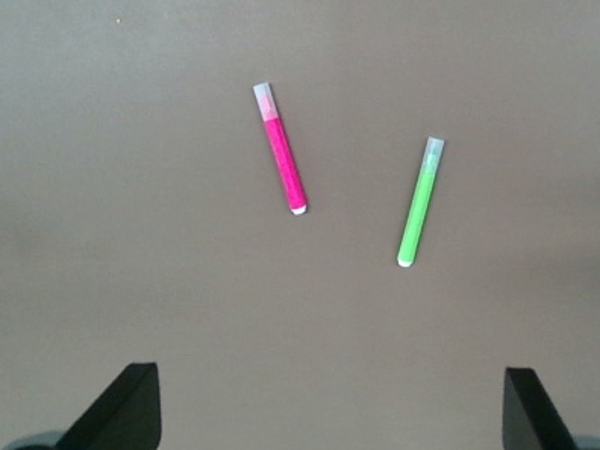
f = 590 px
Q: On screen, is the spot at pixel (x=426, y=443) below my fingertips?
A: Yes.
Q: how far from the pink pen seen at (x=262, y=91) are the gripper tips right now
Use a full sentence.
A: From the fingertips, the distance to the pink pen seen at (x=262, y=91) comes to 43.5 cm.
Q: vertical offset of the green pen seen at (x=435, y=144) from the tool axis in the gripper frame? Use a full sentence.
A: On the wrist cam picture, the green pen seen at (x=435, y=144) is away from where the fingers aim, vertically, by 3.6 cm up.
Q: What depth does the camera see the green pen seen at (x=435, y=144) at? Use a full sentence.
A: The green pen seen at (x=435, y=144) is at a depth of 56.6 cm.
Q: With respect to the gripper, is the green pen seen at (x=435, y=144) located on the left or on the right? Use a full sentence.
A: Relative to my fingers, the green pen seen at (x=435, y=144) is on my right.
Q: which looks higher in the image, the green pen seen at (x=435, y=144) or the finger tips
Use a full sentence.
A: The green pen seen at (x=435, y=144) is higher in the image.
